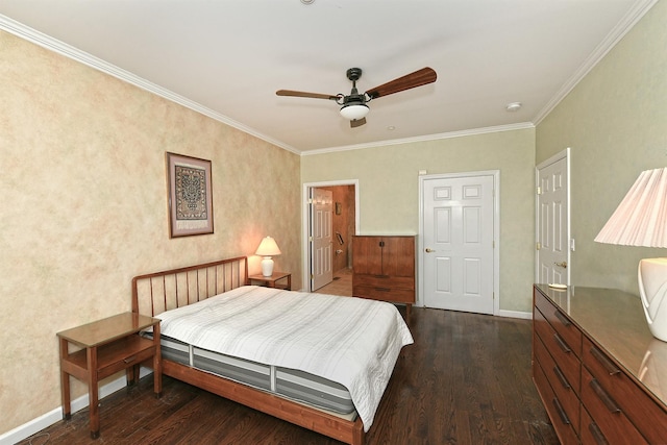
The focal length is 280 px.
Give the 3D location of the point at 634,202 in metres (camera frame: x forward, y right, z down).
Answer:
(1.17, 1.24, -0.08)

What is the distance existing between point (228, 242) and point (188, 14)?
239 cm

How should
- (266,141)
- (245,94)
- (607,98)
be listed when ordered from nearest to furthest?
(607,98), (245,94), (266,141)

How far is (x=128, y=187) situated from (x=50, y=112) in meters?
0.69

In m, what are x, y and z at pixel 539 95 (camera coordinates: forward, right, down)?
(2.84, 2.07, -1.28)

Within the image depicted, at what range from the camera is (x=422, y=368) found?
265cm

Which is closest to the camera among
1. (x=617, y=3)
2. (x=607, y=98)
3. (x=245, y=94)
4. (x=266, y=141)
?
(x=617, y=3)

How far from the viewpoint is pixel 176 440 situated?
1812 millimetres

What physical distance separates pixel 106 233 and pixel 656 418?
10.4 feet

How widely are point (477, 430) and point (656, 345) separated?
1241 millimetres

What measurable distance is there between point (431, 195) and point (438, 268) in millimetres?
1105

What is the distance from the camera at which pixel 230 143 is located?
353 centimetres

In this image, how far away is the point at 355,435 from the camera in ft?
5.21

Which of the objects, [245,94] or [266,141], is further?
[266,141]

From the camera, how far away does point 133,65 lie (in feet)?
7.45

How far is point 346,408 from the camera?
164 cm

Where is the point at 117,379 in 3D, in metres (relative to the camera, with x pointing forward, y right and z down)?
(2.34, -1.79, 1.31)

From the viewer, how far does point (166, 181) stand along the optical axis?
2.75 meters

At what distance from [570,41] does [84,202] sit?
373 centimetres

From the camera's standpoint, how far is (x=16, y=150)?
182 cm

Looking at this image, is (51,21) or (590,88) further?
(590,88)

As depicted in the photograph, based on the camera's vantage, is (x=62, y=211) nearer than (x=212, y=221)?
Yes

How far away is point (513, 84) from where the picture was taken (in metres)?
2.62
